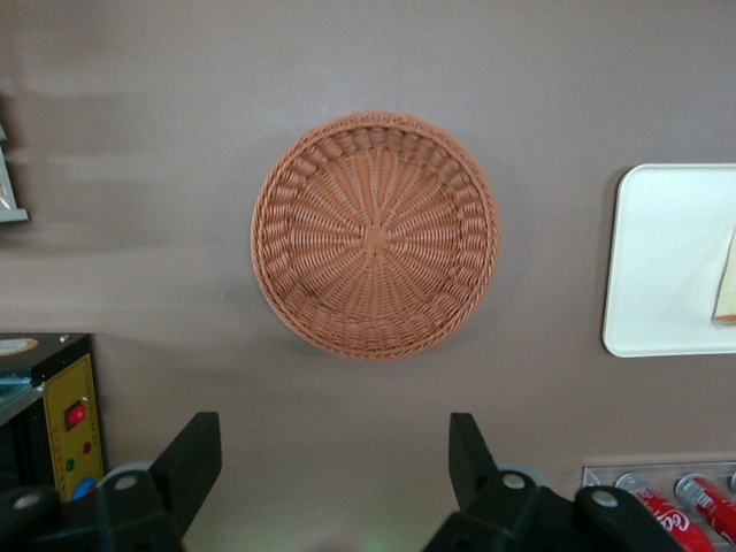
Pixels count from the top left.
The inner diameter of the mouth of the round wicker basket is 27.7 cm.
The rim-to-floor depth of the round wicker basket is 4.5 cm.
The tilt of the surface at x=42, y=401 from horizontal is 90°.
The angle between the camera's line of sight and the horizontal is 79°.
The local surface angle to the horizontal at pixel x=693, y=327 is 0°.
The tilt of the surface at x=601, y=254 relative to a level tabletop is 0°.
